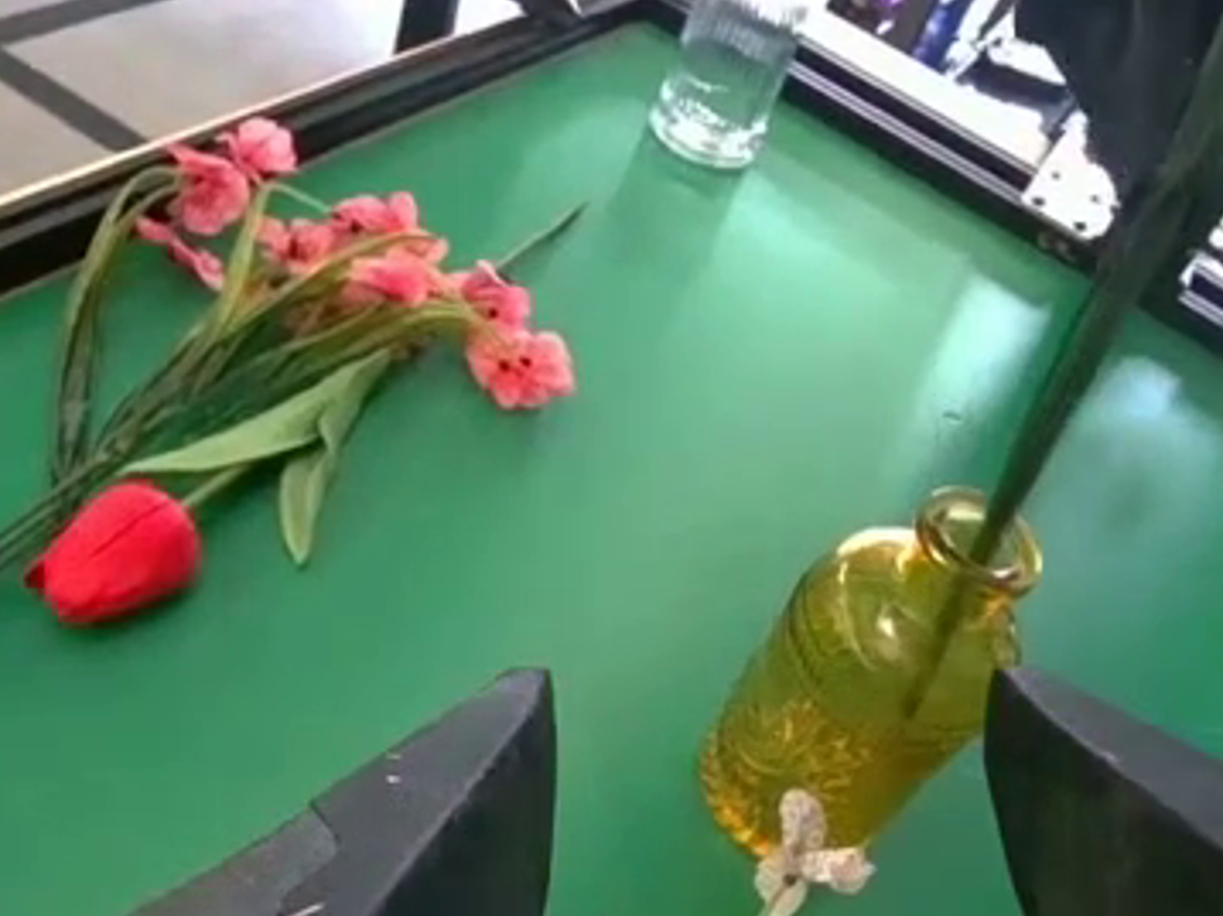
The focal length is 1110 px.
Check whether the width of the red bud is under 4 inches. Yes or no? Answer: Yes.
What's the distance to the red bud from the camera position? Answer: About 12 inches.
